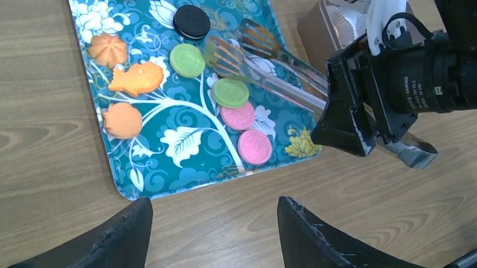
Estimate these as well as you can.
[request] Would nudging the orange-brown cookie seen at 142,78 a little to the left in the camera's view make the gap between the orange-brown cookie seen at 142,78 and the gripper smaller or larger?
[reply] Larger.
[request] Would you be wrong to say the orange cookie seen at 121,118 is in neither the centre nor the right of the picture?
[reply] No.
